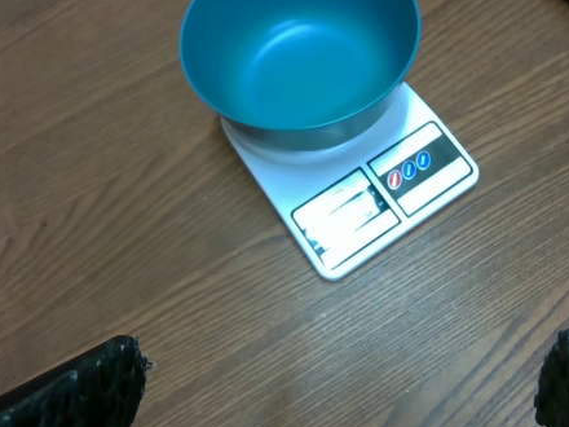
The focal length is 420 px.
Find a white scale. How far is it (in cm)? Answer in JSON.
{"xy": [353, 192], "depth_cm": 33.0}
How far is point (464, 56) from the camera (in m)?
0.395
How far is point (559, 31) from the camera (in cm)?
39.9
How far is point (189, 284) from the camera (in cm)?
33.2
